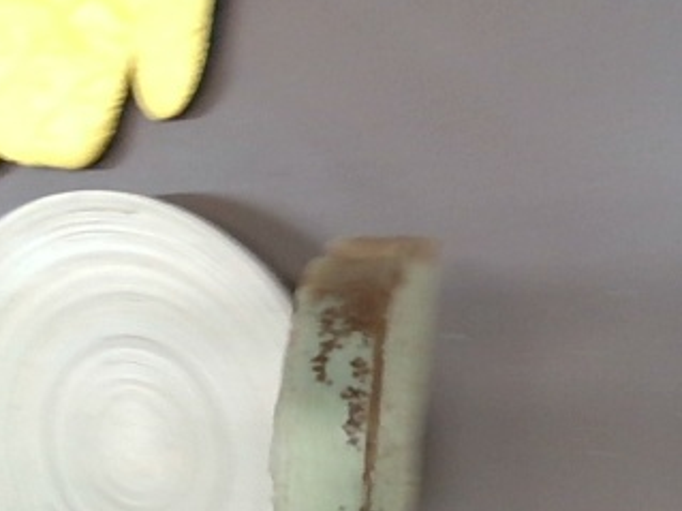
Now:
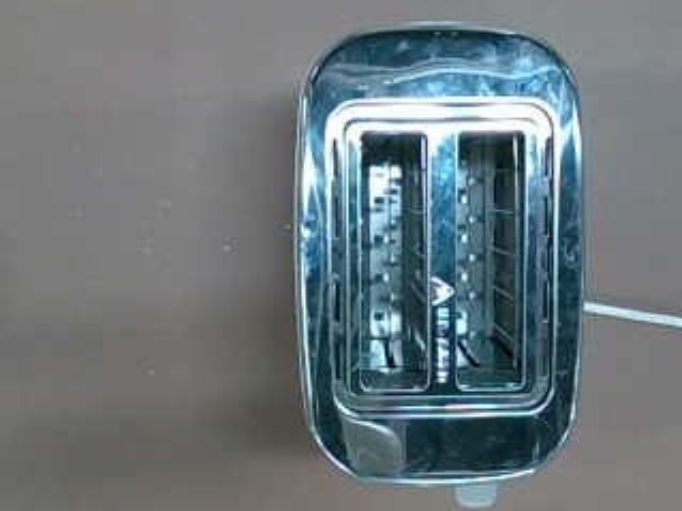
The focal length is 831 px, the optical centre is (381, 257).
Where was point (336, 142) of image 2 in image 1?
out of view
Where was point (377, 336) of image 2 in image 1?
out of view
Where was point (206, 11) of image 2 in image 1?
out of view
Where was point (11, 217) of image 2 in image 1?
[493, 349]
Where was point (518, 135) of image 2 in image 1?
out of view
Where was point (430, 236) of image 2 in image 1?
out of view
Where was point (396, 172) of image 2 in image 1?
out of view
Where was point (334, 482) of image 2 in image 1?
out of view
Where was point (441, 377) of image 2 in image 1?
out of view
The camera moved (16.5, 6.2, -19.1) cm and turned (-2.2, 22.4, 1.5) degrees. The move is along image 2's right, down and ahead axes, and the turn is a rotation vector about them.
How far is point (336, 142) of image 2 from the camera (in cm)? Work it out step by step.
Same point in image 1: out of view, so can't triangulate
Depth: about 43.6 cm
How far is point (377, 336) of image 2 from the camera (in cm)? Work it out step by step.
Same point in image 1: out of view, so can't triangulate
Depth: about 55.5 cm
